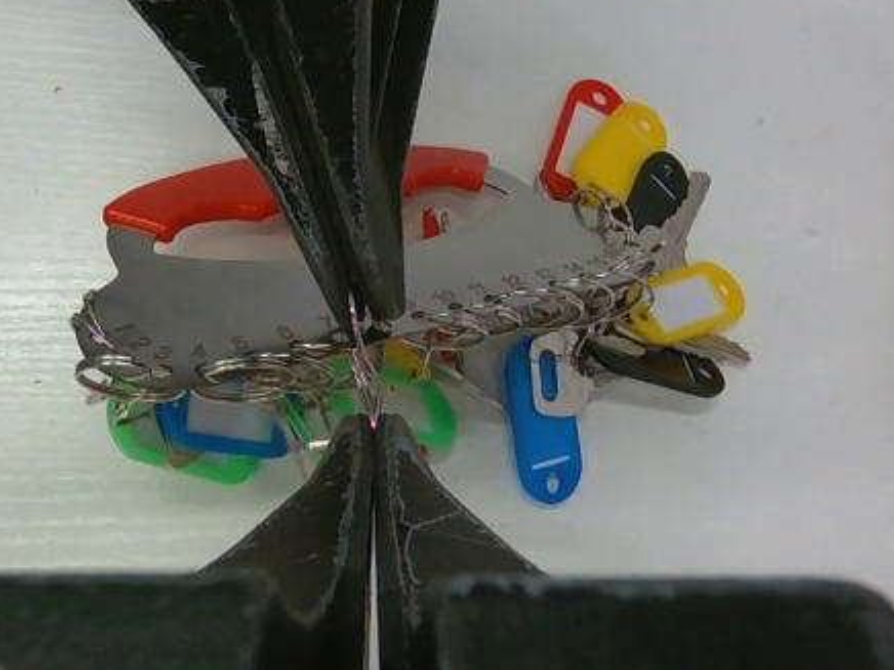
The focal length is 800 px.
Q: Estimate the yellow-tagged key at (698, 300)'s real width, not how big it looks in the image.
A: Best guess: 2.2 centimetres.
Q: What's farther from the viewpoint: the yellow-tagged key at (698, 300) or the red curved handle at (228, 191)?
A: The yellow-tagged key is further away.
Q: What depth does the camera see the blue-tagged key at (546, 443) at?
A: Looks like 22.3 centimetres.
